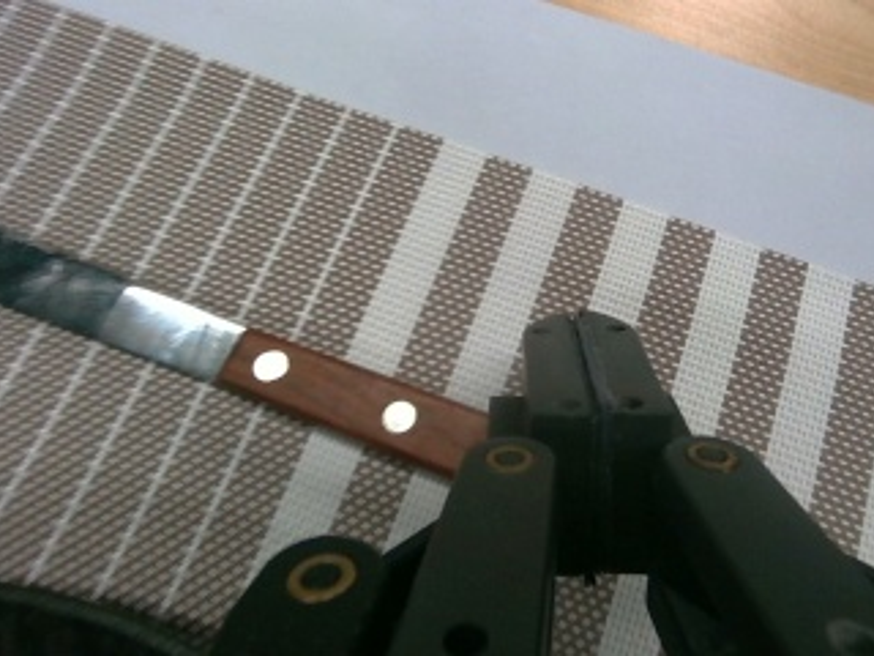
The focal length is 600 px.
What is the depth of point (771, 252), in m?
0.137
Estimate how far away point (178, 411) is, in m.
0.120
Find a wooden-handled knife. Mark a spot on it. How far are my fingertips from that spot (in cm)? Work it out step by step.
Where the fingertips would meet: at (564, 362), depth: about 11.2 cm
Wooden-handled knife: at (337, 384), depth: about 11.3 cm
Forward = object depth - fingertip depth = 11.3 - 11.2 = 0.1 cm
Right of the fingertips: about -4.3 cm
Down from the fingertips: about 0.4 cm
Distance = sqrt(forward^2 + right^2 + down^2) = sqrt(0.1^2 + (-4.3)^2 + 0.4^2) = 4.3 cm
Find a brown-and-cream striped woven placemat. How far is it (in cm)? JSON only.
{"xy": [703, 288], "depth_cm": 13.4}
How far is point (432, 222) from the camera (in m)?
0.135
